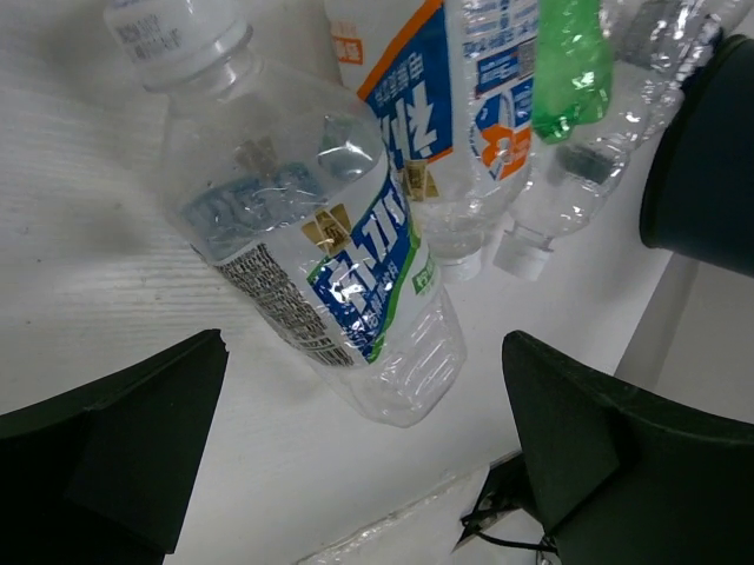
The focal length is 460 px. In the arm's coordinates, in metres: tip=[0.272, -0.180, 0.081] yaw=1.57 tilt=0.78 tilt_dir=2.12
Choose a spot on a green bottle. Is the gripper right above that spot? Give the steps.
Green bottle: at (574, 53)
Going straight down, the gripper lands at: (341, 324)
Error right in the image ≈ 0.129 m
Error up in the image ≈ 0.079 m
Image right, in the arm's axes = (cos(yaw), sin(yaw)) = (cos(1.57), sin(1.57)) = (0.001, 1.000)
Image up, in the arm's axes = (-sin(yaw), cos(yaw)) = (-1.000, 0.001)
Move = error right × image right + error up × image up = 0.129 × (0.001, 1.000) + 0.079 × (-1.000, 0.001) = (-0.079, 0.129) m
New position = tip + move = (0.272, -0.180) + (-0.079, 0.129) = (0.193, -0.051) m
Distance to move = √((-0.079)² + 0.129²) = 0.151 m
Lined up (within 0.02 m)? 0.151 ≥ 0.02, so no
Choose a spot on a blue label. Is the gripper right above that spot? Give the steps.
Blue label: at (412, 105)
Going straight down, the gripper lands at: (341, 324)
Error right in the image ≈ 0.041 m
Error up in the image ≈ 0.065 m
Image right, in the arm's axes = (cos(yaw), sin(yaw)) = (cos(1.57), sin(1.57)) = (0.001, 1.000)
Image up, in the arm's axes = (-sin(yaw), cos(yaw)) = (-1.000, 0.001)
Move = error right × image right + error up × image up = 0.041 × (0.001, 1.000) + 0.065 × (-1.000, 0.001) = (-0.065, 0.041) m
New position = tip + move = (0.272, -0.180) + (-0.065, 0.041) = (0.207, -0.139) m
Distance to move = √((-0.065)² + 0.041²) = 0.077 m
Lined up (within 0.02 m)? 0.077 ≥ 0.02, so no
